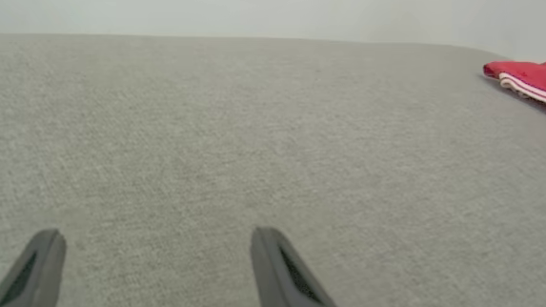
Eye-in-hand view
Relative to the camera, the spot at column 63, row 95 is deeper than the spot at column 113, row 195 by 5 centimetres.
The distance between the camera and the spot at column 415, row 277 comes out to 17 centimetres.
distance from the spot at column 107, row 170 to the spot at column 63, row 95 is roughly 6 centimetres
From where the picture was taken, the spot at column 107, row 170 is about 16 centimetres away.
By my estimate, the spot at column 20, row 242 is 12 centimetres from the camera.
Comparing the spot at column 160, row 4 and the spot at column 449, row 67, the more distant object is the spot at column 160, row 4.
